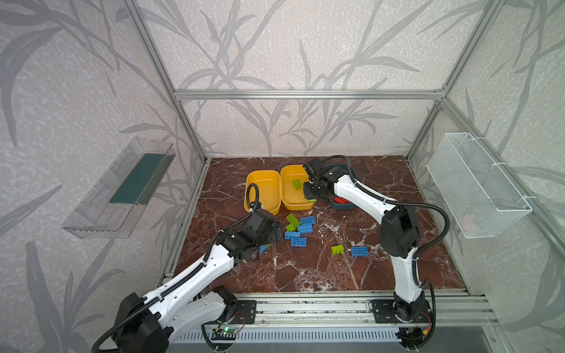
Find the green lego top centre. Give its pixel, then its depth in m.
(294, 222), 0.953 m
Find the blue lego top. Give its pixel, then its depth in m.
(308, 220), 0.959 m
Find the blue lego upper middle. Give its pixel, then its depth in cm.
(304, 228), 93.8 cm
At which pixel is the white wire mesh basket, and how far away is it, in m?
(480, 208), 0.767 m
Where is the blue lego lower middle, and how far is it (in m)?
(295, 242), 0.902 m
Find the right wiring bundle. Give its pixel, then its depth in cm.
(411, 337), 73.5 cm
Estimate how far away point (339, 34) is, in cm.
80.5
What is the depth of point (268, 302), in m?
0.781
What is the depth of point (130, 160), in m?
0.737
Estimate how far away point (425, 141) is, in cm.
113.3
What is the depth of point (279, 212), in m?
1.006
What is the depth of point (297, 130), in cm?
113.6
